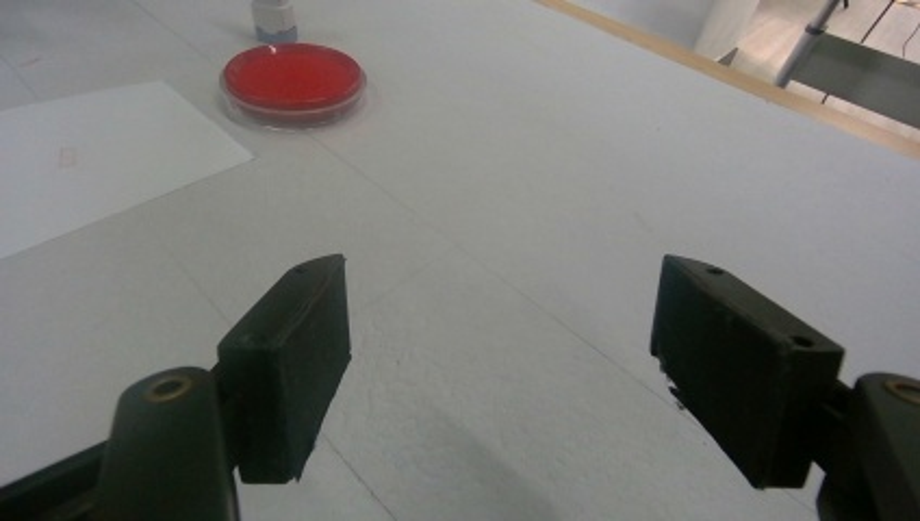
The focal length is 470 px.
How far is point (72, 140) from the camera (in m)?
0.23
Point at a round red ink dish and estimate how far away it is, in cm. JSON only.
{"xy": [291, 83], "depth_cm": 26.2}
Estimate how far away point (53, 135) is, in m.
0.23
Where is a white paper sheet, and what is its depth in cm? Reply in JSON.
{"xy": [103, 148], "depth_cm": 22.3}
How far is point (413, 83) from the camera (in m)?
0.30
